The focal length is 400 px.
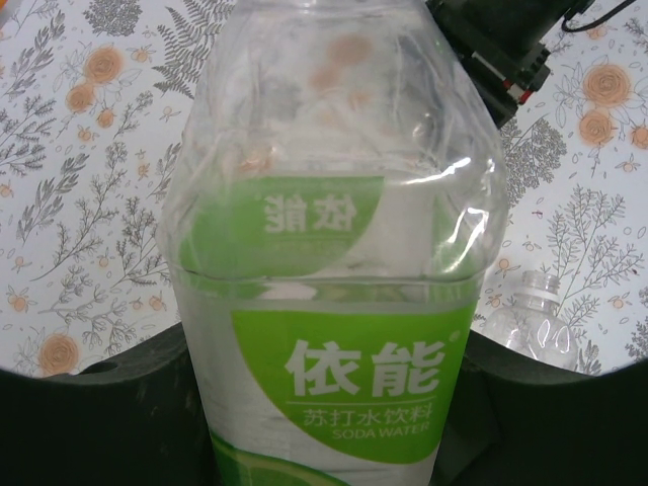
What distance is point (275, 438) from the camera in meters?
0.08

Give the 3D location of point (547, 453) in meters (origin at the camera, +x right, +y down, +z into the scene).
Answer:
(0.030, 0.028, 0.052)

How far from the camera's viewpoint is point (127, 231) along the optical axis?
38.1 centimetres

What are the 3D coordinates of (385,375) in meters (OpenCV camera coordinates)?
(0.012, 0.023, 0.070)

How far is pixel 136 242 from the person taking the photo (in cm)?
37.9

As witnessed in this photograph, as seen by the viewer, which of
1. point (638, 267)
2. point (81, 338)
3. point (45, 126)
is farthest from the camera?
point (45, 126)

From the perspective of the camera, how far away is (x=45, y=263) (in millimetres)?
386

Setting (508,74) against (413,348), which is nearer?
(413,348)

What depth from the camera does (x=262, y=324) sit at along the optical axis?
6.8 cm

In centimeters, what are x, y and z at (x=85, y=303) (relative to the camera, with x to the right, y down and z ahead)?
(-22.5, 5.7, 37.7)

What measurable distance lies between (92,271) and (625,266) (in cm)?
48.0

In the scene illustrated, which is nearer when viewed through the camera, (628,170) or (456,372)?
(456,372)

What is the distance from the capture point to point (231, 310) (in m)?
0.07

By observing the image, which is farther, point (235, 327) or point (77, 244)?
point (77, 244)

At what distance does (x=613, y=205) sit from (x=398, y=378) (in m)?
0.36

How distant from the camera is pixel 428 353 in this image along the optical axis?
70 millimetres

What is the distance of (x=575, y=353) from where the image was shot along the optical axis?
32.7 centimetres

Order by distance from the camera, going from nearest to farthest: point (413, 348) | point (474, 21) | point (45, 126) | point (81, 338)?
1. point (413, 348)
2. point (474, 21)
3. point (81, 338)
4. point (45, 126)

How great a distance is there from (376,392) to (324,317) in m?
0.02

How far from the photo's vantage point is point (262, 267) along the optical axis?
0.07m

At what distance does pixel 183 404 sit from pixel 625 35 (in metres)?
0.47

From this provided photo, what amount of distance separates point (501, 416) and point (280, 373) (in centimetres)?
3.7

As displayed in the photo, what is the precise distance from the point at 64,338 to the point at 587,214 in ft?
1.61
